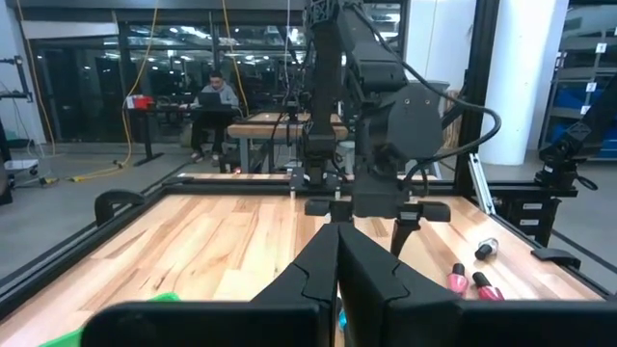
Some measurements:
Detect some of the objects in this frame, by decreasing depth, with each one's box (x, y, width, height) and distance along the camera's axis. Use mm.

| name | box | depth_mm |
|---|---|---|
| blue object | [553, 88, 51, 21] | 3920 |
| metal shelving rack | [539, 28, 78, 133] | 3783 |
| black desk | [128, 106, 109, 61] | 3627 |
| red box | [133, 95, 20, 15] | 3557 |
| laptop | [198, 93, 24, 15] | 3539 |
| black drawer unit | [496, 198, 65, 49] | 814 |
| wooden workbench | [0, 196, 601, 150] | 514 |
| clear bottle with black cap | [474, 238, 24, 22] | 491 |

